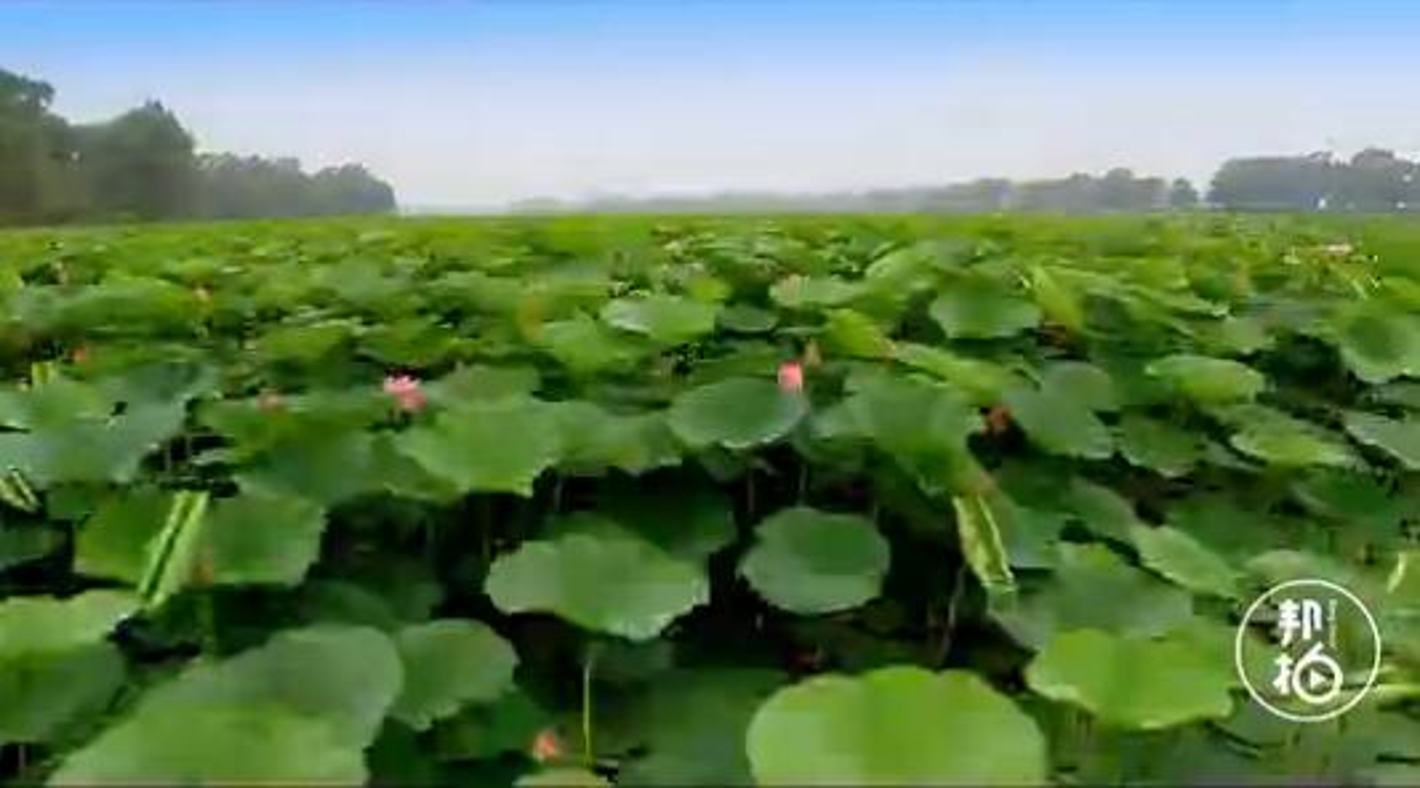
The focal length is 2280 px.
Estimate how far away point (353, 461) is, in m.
3.943
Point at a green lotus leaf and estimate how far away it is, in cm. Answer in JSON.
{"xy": [291, 682], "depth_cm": 321.4}
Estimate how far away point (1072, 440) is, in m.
4.388
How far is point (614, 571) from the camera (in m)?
3.558
